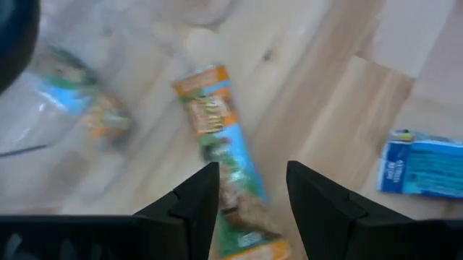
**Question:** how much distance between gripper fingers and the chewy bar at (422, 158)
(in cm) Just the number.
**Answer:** 10.6

